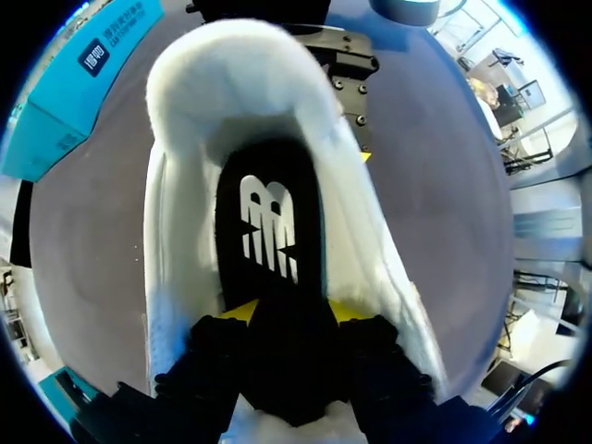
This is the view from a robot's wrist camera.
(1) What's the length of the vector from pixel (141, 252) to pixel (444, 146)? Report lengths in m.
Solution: It's about 0.33 meters.
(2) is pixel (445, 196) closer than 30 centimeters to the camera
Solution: Yes
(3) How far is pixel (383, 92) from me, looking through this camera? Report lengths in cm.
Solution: 16 centimeters, roughly.
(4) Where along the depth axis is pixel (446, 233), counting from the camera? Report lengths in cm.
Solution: Approximately 16 centimeters.
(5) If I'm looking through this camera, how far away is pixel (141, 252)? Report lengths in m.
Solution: Its depth is about 0.13 meters.
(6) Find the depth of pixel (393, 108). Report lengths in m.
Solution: Depth: 0.16 meters.
